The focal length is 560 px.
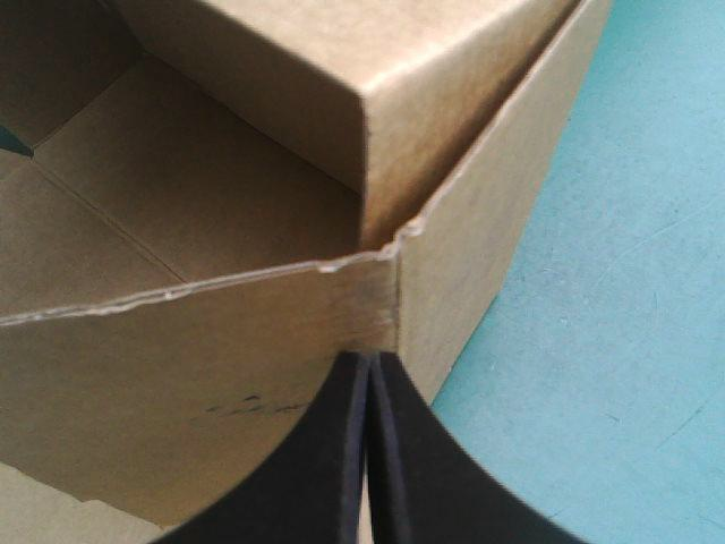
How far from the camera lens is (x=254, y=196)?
32.5 cm

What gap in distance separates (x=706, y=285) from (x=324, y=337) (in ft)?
0.819

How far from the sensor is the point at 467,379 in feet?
0.881

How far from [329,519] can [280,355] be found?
56mm

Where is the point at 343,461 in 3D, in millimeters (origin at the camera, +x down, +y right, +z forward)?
(30, -2, 78)

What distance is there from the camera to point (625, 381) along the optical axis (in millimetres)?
265

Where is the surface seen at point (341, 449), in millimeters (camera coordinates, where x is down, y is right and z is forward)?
(30, -3, 81)

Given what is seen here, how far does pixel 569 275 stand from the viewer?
0.291m

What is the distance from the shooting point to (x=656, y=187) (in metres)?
0.313

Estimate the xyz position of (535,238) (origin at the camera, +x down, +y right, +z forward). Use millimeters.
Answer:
(-3, 94, 302)

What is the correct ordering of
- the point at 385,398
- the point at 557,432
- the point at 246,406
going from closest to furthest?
1. the point at 385,398
2. the point at 246,406
3. the point at 557,432

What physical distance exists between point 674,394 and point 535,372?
0.205 feet

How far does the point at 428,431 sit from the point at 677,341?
234 millimetres

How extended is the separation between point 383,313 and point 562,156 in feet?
0.828

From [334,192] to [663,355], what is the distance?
0.187 m

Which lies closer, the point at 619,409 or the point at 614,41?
the point at 619,409

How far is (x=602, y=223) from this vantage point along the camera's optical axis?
0.998ft

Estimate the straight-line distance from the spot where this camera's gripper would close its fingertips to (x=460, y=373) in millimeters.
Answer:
158

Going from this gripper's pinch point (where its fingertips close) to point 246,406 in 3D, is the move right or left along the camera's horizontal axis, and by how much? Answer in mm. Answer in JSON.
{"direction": "left", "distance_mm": 29}

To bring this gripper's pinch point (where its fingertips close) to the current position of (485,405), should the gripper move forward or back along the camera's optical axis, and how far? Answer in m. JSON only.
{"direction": "forward", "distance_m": 0.140}

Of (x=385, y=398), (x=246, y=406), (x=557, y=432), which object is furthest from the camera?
(x=557, y=432)

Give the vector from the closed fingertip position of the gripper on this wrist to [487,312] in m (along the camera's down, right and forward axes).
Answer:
(0.002, 0.063, 0.162)

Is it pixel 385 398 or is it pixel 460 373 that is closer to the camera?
pixel 385 398

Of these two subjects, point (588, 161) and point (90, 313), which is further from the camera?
point (588, 161)

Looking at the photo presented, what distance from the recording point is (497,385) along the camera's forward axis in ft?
0.874

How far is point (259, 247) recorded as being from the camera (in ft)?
1.016

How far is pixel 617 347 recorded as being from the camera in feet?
0.893
